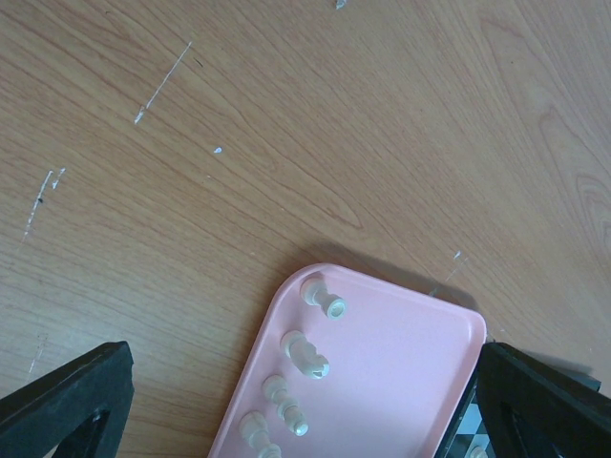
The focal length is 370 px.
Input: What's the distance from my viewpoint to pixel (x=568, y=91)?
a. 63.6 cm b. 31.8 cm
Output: b
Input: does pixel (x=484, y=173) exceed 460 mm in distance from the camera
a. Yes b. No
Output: b
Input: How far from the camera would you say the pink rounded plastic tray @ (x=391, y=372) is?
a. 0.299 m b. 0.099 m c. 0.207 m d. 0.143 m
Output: a
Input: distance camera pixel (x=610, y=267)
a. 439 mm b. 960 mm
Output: a
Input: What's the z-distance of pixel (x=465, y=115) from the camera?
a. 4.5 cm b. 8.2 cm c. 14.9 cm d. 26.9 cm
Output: d
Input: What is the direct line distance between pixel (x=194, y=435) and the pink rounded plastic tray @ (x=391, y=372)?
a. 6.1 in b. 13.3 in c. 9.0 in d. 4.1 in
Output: a
